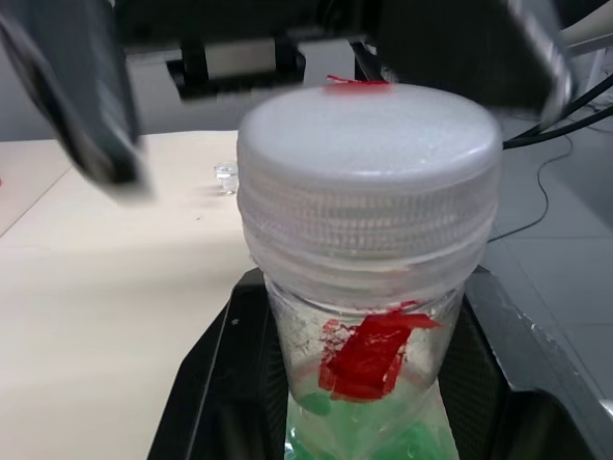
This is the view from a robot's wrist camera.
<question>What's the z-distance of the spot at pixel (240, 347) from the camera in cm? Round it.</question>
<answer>About 6 cm from the camera.</answer>
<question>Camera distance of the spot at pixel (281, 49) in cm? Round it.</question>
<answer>Approximately 11 cm.</answer>
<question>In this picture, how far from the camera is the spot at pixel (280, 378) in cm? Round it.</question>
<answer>It's roughly 7 cm from the lens.</answer>
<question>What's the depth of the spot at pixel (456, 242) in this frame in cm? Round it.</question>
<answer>Roughly 5 cm from the viewpoint.</answer>
